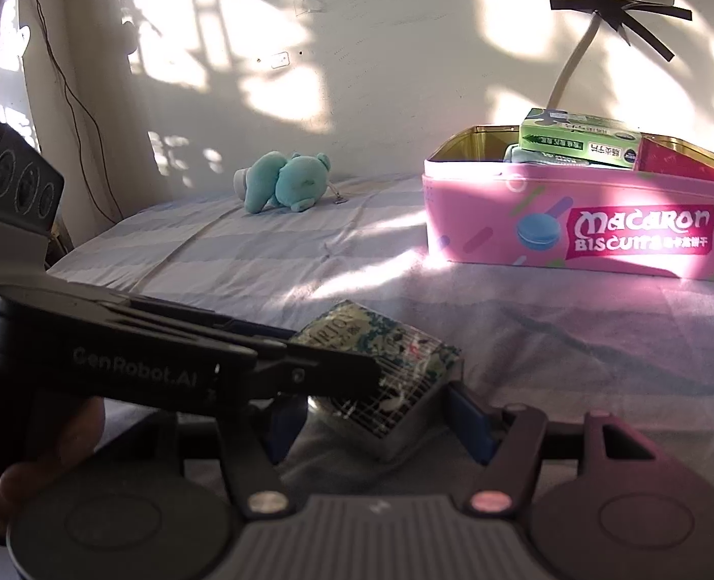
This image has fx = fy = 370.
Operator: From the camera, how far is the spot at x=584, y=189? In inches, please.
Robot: 7.9 in
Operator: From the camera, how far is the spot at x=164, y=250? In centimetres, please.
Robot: 44.5 cm
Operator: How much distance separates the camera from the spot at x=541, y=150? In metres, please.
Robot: 0.322 m
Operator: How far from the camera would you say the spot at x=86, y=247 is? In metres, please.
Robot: 0.595 m
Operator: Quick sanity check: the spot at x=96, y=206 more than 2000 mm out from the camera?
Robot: no
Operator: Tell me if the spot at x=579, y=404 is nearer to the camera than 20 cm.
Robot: yes
